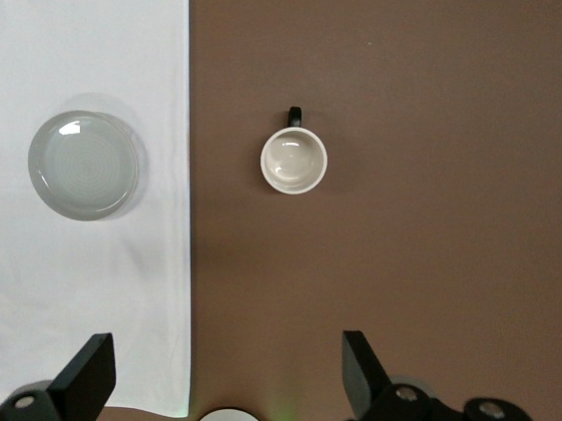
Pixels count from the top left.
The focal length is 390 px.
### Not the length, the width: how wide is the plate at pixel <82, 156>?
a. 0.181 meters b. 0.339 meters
a

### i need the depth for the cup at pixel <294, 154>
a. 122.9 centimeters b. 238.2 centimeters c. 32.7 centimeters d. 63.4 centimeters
d

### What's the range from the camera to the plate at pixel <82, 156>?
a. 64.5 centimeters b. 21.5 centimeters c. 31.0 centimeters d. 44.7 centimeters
a

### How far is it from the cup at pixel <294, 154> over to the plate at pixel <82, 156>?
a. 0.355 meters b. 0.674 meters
a

